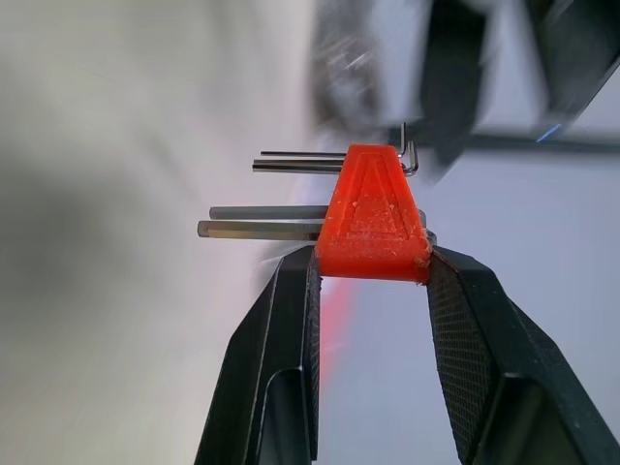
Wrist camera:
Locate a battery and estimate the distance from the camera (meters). I can't find the battery in this picture.
Is point (468,369) set back farther from the camera than point (327,242)? Answer yes or no. no
What's the z-distance of point (346,232) from the camera, in meters? Tell me briefly. Estimated at 0.097 m.
